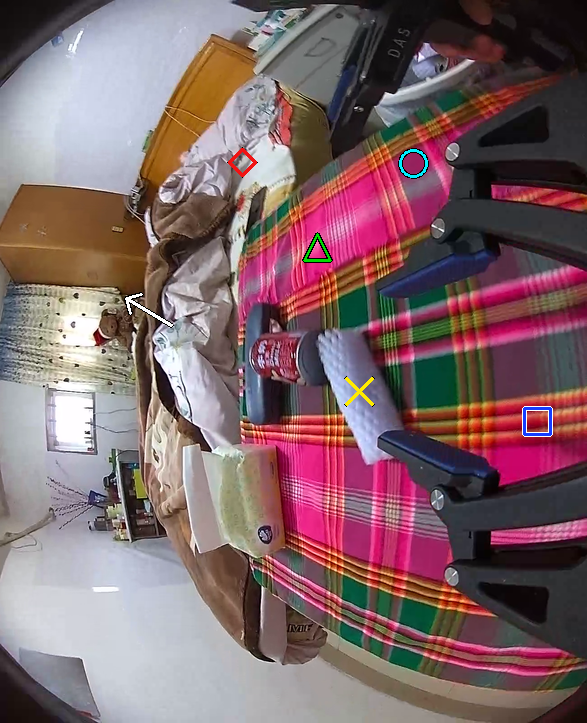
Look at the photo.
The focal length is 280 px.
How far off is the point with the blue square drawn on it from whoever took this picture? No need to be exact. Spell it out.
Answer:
Five inches
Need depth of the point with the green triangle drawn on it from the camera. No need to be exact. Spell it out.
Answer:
Eleven inches
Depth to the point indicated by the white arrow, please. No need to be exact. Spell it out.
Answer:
Eighty-one inches
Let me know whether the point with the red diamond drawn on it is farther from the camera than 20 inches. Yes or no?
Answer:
Yes
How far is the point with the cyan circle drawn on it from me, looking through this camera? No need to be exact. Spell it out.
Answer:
Eight inches
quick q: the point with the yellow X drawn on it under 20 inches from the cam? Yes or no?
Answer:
Yes
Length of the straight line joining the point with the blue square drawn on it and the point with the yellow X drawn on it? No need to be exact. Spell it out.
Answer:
Five inches
